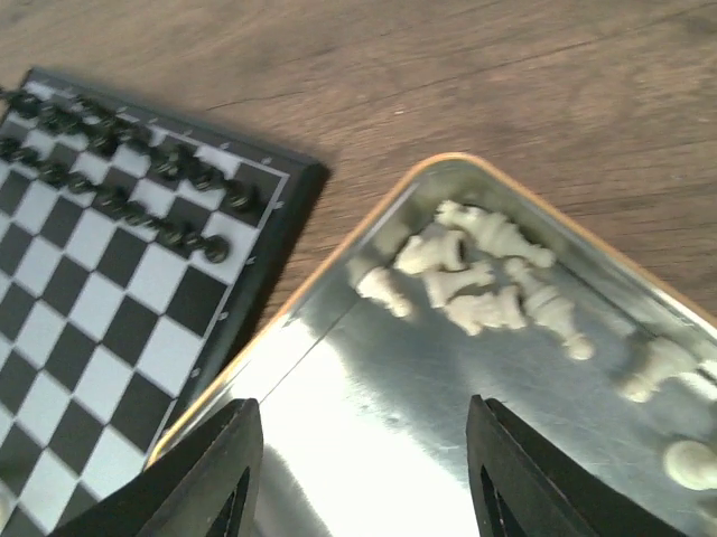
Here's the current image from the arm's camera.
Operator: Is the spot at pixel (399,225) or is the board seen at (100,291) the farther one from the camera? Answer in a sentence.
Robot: The board seen at (100,291) is further away.
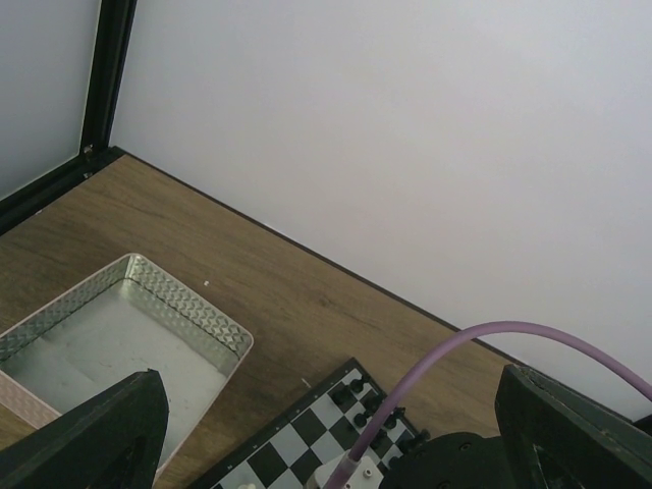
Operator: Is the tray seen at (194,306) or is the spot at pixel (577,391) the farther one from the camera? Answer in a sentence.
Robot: The spot at pixel (577,391) is further away.
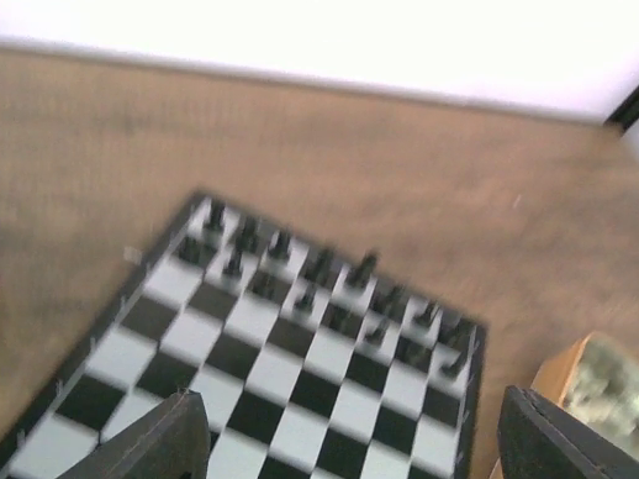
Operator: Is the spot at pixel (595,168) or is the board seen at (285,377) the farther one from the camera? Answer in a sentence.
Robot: The spot at pixel (595,168) is further away.
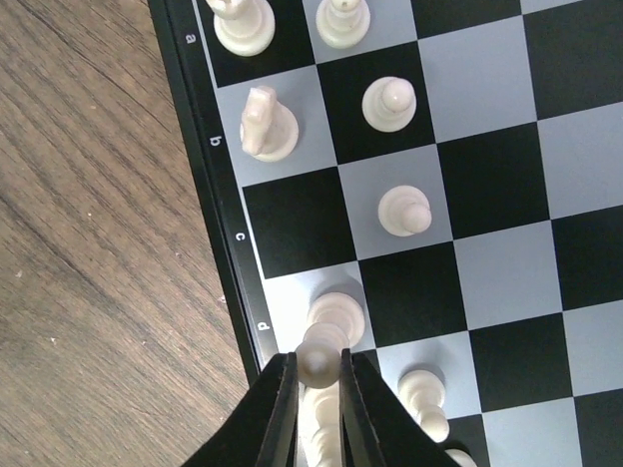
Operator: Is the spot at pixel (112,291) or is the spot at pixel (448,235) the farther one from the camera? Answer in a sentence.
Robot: The spot at pixel (112,291) is further away.
